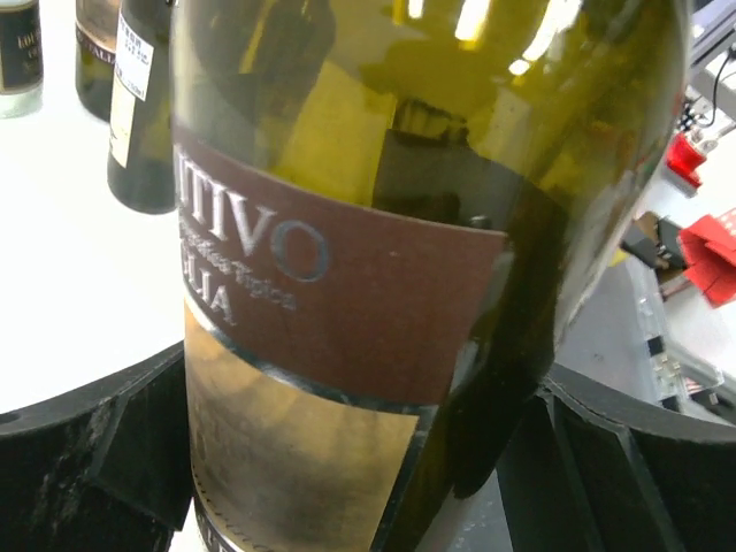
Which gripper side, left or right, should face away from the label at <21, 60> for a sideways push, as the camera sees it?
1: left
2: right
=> 2
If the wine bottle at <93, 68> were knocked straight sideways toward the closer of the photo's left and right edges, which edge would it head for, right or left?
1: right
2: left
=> 2
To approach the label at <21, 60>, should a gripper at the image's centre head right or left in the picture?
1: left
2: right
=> 1
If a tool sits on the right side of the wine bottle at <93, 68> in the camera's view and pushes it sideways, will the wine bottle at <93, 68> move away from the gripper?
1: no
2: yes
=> 2
